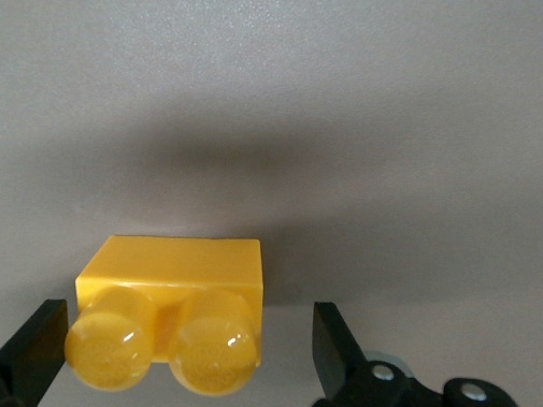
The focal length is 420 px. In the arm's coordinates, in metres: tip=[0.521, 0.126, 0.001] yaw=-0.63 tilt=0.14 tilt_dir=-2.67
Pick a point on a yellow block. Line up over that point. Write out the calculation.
Yellow block: pixel (175, 300)
Where the gripper would land: (195, 297)
Error right in the image ≈ -0.001 m
Error up in the image ≈ 0.022 m
Image right, in the arm's axes = (cos(yaw), sin(yaw)) = (cos(-0.63), sin(-0.63)) = (0.808, -0.589)
Image up, in the arm's axes = (-sin(yaw), cos(yaw)) = (0.589, 0.808)
Move = error right * image right + error up * image up = -0.001 * (0.808, -0.589) + 0.022 * (0.589, 0.808) = (0.012, 0.018) m
Goal = tip + move = (0.521, 0.126) + (0.012, 0.018) = (0.533, 0.144) m
Distance to move = sqrt(0.012^2 + 0.018^2) = 0.022 m
Already lined up (within 0.02 m)? 0.022 >= 0.02, so no
